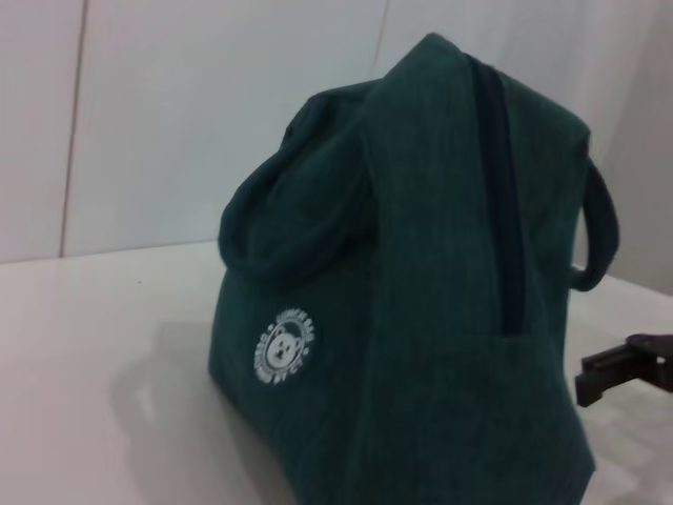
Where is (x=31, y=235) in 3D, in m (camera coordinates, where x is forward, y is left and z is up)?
(0.504, 0.233, 0.016)

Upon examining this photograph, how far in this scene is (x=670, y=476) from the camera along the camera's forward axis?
0.412 metres

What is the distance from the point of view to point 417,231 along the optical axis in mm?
262

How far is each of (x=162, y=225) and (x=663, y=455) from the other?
44.6cm

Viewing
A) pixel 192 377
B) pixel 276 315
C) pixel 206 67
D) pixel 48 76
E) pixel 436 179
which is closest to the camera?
pixel 436 179

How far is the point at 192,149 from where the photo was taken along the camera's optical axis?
23.47 inches

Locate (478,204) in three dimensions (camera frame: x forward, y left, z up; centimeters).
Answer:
(26.4, -6.1, 2.1)

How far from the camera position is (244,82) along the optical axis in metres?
0.614

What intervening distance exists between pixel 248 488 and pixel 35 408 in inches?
4.81

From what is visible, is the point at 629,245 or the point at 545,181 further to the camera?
the point at 629,245

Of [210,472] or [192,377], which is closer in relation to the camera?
[210,472]

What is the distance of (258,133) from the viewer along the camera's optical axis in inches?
25.63

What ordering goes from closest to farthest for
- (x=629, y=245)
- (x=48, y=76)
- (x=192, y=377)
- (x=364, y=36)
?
(x=192, y=377), (x=48, y=76), (x=364, y=36), (x=629, y=245)

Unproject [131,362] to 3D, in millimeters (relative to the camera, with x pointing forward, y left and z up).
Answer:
(405, 124, -67)

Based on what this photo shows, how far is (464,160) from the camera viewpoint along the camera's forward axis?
0.874 ft

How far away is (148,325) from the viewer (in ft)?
1.498

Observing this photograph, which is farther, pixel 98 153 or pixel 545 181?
pixel 98 153

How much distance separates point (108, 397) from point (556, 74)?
1.049 meters

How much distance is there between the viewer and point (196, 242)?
25.18 inches

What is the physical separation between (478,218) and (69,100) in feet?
1.182

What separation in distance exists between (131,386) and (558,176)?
0.263 metres

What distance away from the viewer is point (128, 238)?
0.575m

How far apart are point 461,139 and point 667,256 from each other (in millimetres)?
1408
